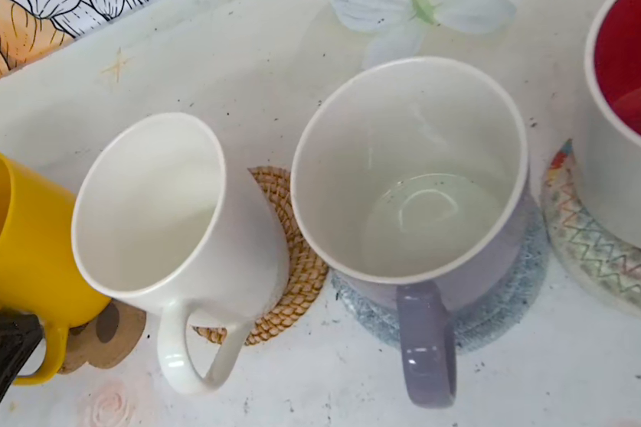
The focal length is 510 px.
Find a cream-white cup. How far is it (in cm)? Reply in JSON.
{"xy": [162, 220], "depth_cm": 27.5}
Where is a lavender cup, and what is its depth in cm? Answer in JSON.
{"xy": [416, 172], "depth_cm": 26.8}
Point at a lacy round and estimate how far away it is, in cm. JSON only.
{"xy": [616, 268], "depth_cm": 22.3}
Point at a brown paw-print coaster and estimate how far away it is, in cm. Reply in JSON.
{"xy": [110, 333], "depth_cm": 33.8}
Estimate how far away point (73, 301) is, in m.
0.31
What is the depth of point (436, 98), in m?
0.21
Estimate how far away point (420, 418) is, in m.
0.24
